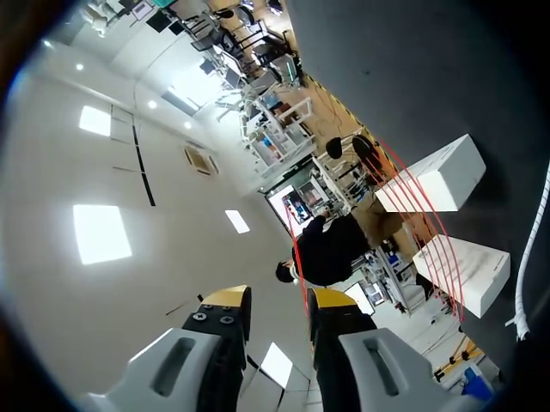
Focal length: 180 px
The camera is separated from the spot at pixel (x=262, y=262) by 12 ft.
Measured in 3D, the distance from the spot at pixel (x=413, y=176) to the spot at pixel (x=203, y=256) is 8 ft.
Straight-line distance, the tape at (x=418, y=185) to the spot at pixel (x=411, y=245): 10 ft.
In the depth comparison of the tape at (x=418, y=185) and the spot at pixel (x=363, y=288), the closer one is the tape at (x=418, y=185).
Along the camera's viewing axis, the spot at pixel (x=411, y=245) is 8 ft out.
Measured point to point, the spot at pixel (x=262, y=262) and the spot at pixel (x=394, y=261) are 10 ft apart.
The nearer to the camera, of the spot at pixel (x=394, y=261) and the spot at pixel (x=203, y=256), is the spot at pixel (x=203, y=256).
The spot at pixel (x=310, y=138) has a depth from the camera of 14 ft.
